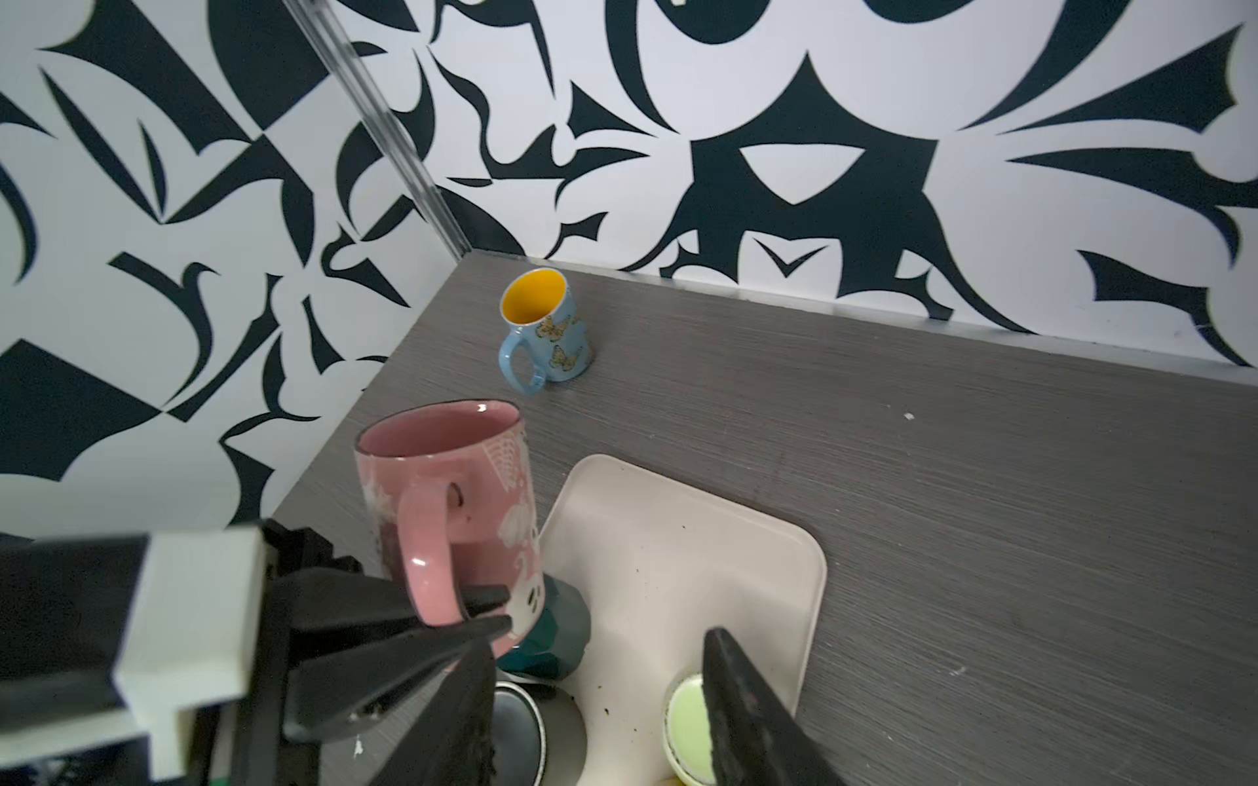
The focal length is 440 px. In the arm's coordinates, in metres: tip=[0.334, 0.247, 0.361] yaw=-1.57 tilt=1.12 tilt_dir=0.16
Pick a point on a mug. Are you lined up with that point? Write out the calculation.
Mug: at (450, 489)
Where the gripper would land if lowered vertically: (725, 715)
Gap right in the picture: about -0.082 m
Gap up in the picture: about 0.068 m
Picture right, in the arm's axes = (cos(yaw), sin(yaw)) = (cos(-1.57), sin(-1.57)) = (0.001, -1.000)
Picture up, in the arm's axes = (-sin(yaw), cos(yaw)) = (1.000, 0.001)
Move = gap right * picture right + gap up * picture up = -0.082 * (0.001, -1.000) + 0.068 * (1.000, 0.001) = (0.068, 0.082) m
Goal = tip + move = (0.334, 0.247) + (0.068, 0.082) = (0.402, 0.329) m
Length of the move = sqrt(0.068^2 + 0.082^2) = 0.107 m
Lined up (within 0.02 m)? 0.107 >= 0.02, so no
